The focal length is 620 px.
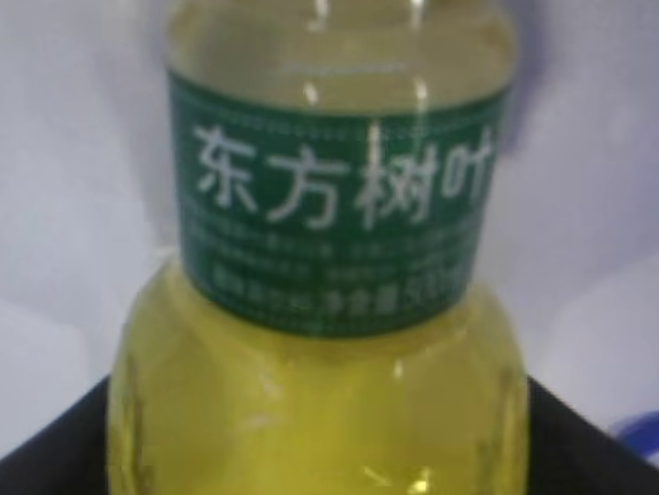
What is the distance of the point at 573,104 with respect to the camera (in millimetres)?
113

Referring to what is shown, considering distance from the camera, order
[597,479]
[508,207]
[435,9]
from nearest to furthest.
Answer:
[597,479], [435,9], [508,207]

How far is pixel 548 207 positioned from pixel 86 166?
89 millimetres

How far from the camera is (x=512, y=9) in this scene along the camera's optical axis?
0.341ft

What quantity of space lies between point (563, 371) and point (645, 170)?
0.053 metres

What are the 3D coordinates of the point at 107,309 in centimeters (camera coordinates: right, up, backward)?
(-4.8, -1.3, -13.4)

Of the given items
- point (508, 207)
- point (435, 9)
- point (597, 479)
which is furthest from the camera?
point (508, 207)

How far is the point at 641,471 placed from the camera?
83 mm

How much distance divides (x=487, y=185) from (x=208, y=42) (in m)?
0.056

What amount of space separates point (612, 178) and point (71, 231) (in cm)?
10.6

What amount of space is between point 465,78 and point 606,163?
0.118 ft

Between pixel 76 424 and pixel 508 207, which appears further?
pixel 508 207

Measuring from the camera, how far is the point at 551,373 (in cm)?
15.1

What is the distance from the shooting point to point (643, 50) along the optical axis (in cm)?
10.9

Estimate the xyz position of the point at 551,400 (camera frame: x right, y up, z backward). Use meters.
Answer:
(0.036, -0.025, -0.103)

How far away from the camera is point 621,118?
4.55 inches

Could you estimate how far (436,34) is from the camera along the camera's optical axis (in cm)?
10.2

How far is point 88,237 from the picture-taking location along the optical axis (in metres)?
0.124

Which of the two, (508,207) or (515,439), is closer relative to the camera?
(515,439)

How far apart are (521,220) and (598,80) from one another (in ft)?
0.096

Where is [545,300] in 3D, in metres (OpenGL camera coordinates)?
(0.047, -0.011, -0.139)

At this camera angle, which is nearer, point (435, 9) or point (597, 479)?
point (597, 479)

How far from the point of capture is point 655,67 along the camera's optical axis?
111mm
